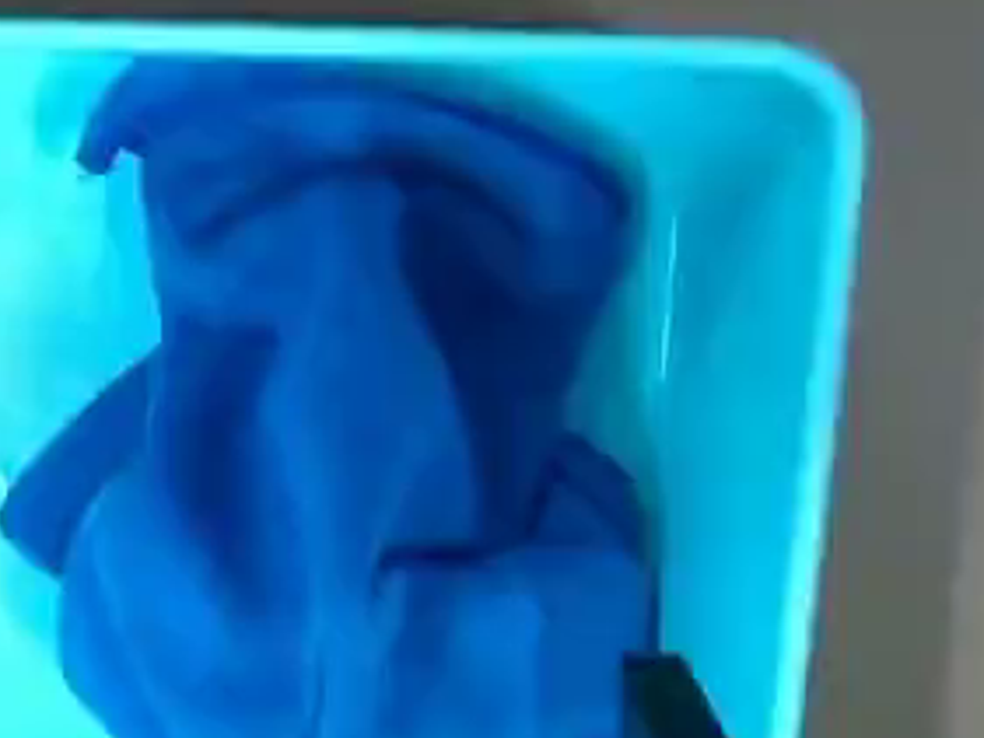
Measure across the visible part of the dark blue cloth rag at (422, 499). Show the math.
Physical size ≈ 12.8 cm
Edge pixels: (71, 423), (639, 547)
Size in pixels = √((639 - 71)² + (547 - 423)²) = 581 px
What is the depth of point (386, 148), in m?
0.27
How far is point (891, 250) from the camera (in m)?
0.30
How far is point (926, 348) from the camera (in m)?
0.30
